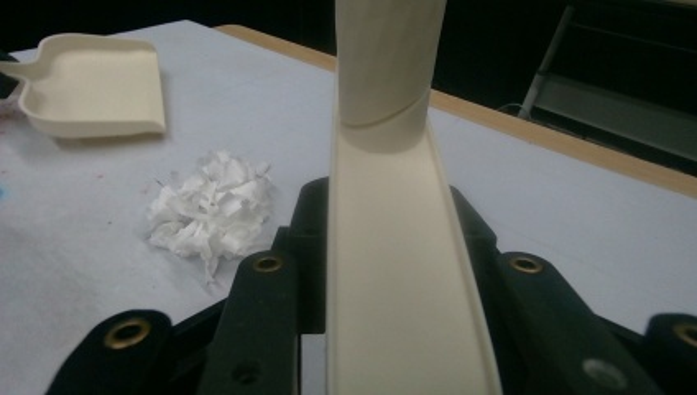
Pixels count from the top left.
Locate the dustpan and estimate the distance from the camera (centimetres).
[92, 84], 35.2 cm
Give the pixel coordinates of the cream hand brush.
[395, 272]
